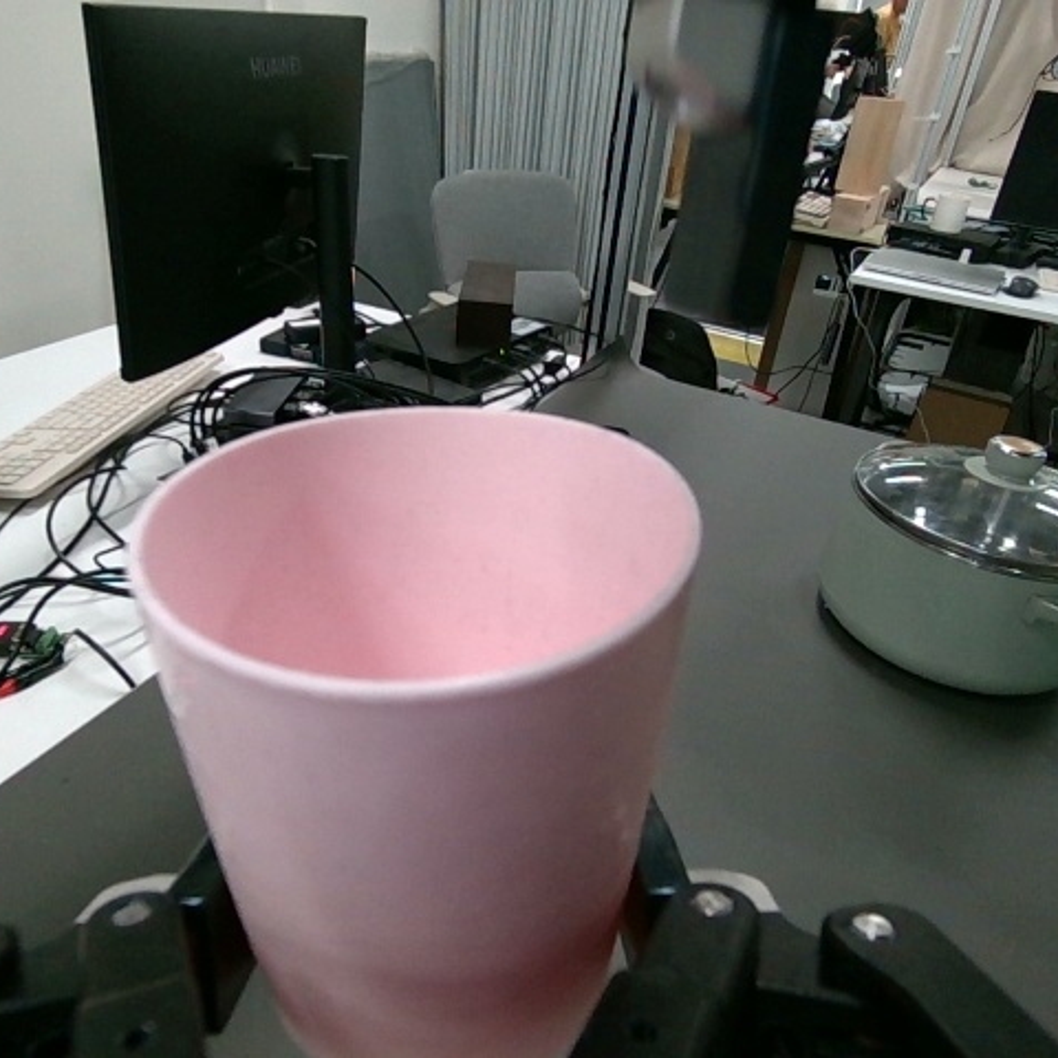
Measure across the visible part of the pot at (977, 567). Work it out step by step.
Physical span ≈ 21.7 cm
Edge pixels: (940, 682), (1030, 441)
Span in the image = √((1030 − 940)² + (682 − 441)²) = 257 px
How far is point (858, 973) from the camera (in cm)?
10.2
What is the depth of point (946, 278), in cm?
207.7
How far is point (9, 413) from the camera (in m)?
1.076
